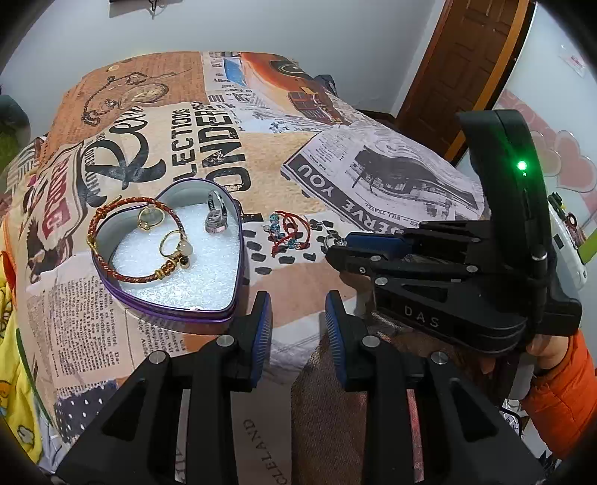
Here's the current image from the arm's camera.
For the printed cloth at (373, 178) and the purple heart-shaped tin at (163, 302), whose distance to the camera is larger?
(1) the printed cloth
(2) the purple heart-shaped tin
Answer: 1
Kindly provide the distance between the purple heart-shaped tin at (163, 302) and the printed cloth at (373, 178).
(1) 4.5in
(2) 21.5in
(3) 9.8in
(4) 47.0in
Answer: 3
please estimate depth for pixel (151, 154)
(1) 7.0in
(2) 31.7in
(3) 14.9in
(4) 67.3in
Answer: 1
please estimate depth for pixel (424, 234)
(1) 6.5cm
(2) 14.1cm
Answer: 2
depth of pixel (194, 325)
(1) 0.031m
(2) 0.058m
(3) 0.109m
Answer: 3
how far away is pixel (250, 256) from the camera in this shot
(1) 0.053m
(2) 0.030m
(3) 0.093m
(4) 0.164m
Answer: 4
